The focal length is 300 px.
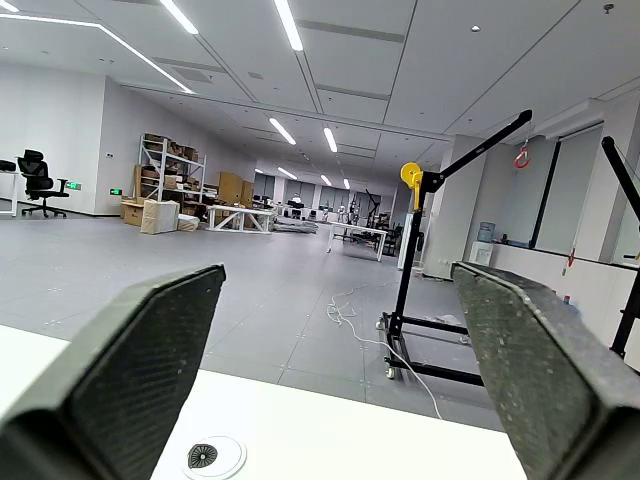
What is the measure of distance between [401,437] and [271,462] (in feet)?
0.52

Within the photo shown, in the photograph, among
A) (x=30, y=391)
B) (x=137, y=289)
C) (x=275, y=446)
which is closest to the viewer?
(x=30, y=391)

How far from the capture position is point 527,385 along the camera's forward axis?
6.5 cm

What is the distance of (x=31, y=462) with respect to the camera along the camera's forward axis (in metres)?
0.04

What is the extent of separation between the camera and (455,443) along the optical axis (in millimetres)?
373

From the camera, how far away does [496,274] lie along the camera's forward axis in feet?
0.26

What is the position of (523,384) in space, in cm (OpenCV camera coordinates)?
(4.2, 2.8, 6.6)

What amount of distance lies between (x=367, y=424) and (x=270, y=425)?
120 mm

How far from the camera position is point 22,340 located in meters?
0.42

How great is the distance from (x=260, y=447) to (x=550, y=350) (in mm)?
338

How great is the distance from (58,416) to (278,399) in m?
0.40

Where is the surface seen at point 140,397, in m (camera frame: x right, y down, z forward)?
(-0.038, 0.029, 0.061)

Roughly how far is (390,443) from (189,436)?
223 millimetres

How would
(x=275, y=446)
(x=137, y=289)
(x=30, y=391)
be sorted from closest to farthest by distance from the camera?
(x=30, y=391) → (x=137, y=289) → (x=275, y=446)

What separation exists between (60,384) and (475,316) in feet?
0.30

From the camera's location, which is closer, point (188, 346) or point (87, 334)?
point (87, 334)

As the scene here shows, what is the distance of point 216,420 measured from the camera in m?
0.34

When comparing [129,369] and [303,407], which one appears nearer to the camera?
[129,369]

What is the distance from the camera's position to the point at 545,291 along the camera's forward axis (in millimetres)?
69

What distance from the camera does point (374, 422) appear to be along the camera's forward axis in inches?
15.25

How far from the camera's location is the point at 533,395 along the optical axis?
0.06m

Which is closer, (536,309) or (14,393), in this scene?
(536,309)

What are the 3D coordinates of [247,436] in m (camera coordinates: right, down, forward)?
(-0.091, 0.198, 0.330)
